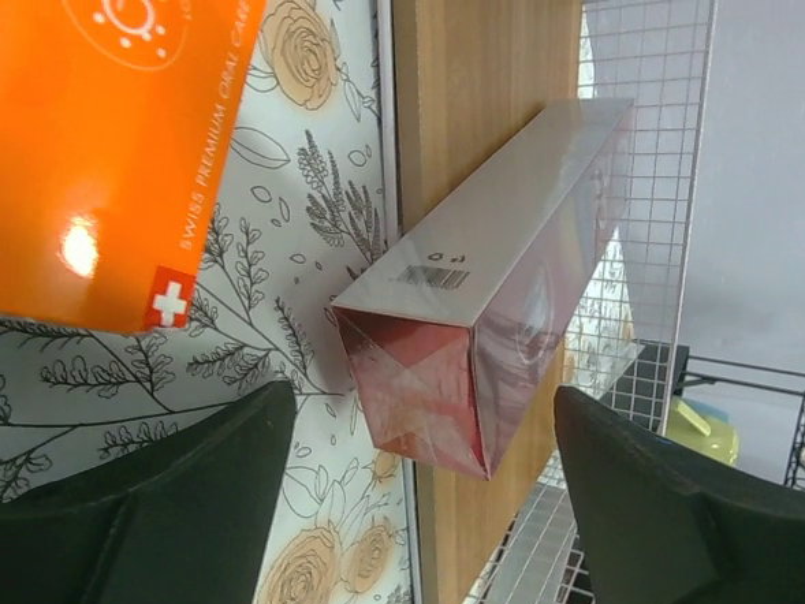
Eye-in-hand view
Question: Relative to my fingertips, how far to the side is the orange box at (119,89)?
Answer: 3.7 centimetres to the left

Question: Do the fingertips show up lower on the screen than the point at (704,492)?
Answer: no

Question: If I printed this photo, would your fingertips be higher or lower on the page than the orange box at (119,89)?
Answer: lower

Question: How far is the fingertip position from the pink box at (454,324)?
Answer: 3.4 centimetres

